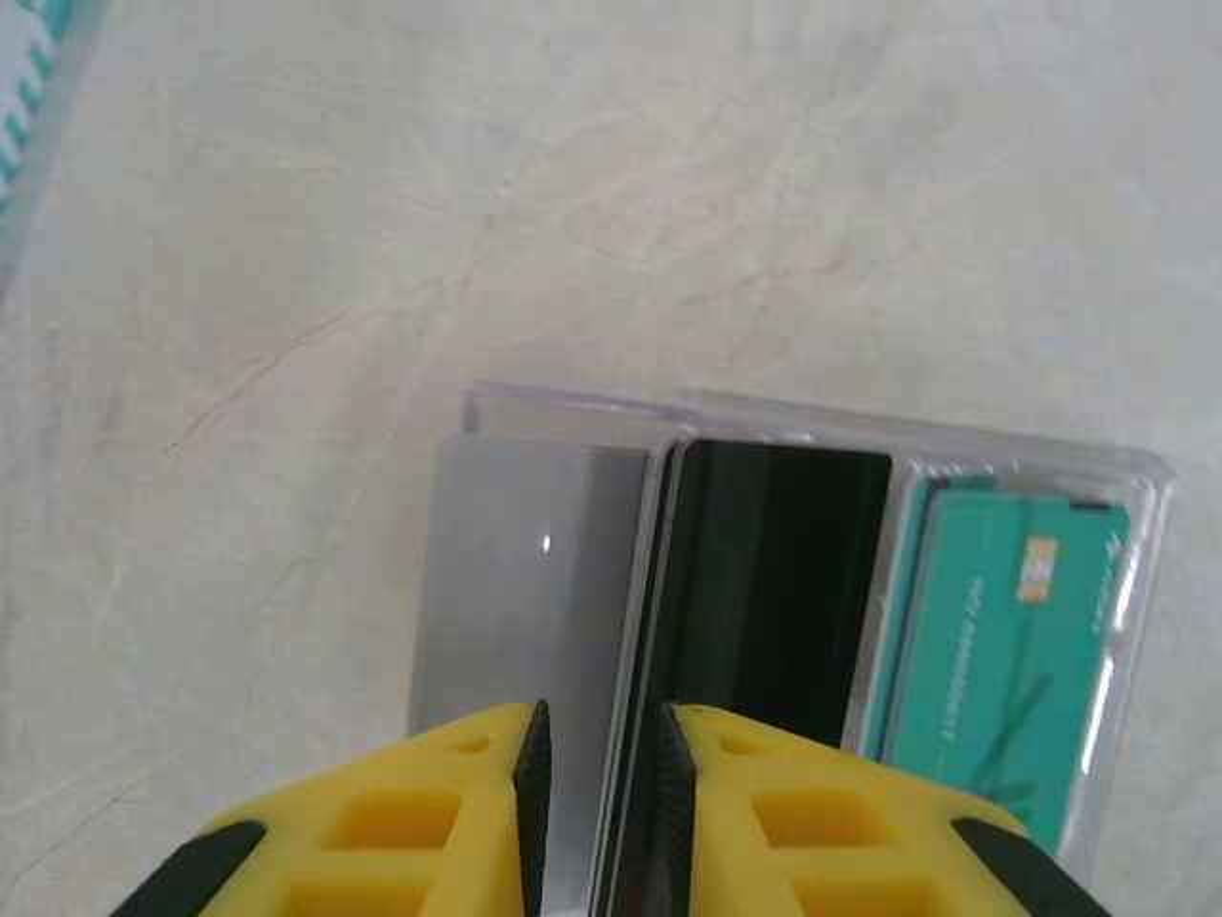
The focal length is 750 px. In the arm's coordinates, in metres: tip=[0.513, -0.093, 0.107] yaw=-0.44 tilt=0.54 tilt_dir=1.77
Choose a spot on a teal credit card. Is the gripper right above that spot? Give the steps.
Teal credit card: pixel (1016, 572)
Where the gripper would land: (647, 696)
Error right in the picture ≈ 0.054 m
Error up in the picture ≈ 0.016 m
Picture right, in the arm's axes = (cos(yaw), sin(yaw)) = (cos(-0.44), sin(-0.44)) = (0.905, -0.426)
Picture up, in the arm's axes = (-sin(yaw), cos(yaw)) = (0.426, 0.905)
Move = error right · picture right + error up · picture up = 0.054 · (0.905, -0.426) + 0.016 · (0.426, 0.905) = (0.056, -0.009) m
Target = tip + move = (0.513, -0.093) + (0.056, -0.009) = (0.569, -0.102) m
Length of the move = √(0.056² + (-0.009)²) = 0.057 m
Lined up (within 0.02 m)? 0.057 ≥ 0.02, so no
